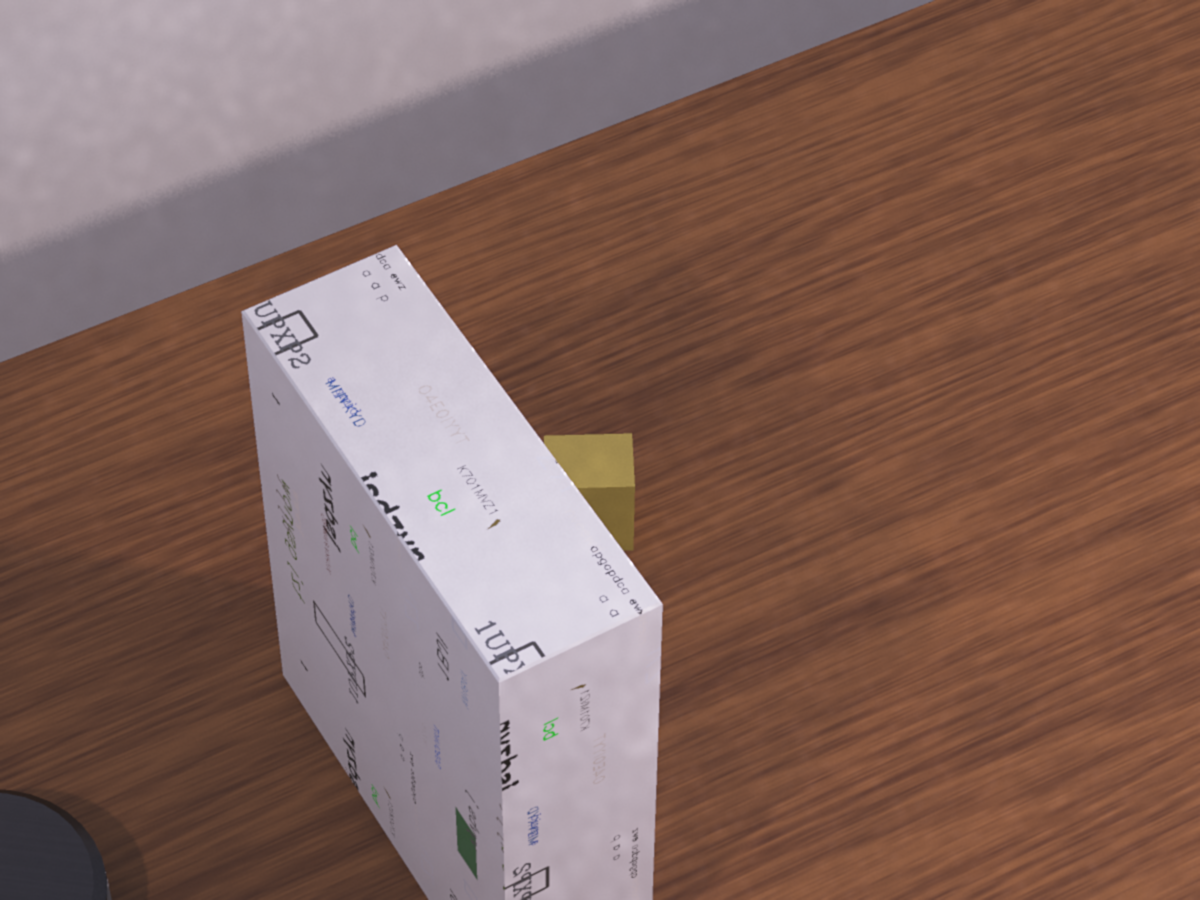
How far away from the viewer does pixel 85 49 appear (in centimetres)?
148.5

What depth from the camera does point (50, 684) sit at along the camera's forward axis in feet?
4.089

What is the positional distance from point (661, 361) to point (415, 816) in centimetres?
25.5

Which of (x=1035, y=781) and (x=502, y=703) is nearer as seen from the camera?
(x=502, y=703)

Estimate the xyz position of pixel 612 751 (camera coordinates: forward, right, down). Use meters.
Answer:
(1.068, 0.004, 0.093)

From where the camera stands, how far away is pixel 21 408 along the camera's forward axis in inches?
52.17

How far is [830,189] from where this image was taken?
4.587 feet

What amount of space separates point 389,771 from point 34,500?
0.697ft

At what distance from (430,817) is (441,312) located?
0.172 meters

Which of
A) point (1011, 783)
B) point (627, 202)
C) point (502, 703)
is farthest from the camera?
point (627, 202)

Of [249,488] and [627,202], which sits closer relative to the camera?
[249,488]

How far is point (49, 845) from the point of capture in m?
1.163

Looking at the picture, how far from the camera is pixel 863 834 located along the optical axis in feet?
3.967

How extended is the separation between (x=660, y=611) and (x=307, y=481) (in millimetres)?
142

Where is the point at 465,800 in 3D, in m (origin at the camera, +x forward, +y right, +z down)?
(1.092, -0.042, 0.110)

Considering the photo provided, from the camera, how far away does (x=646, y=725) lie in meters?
1.068

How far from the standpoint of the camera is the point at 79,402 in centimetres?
132.7

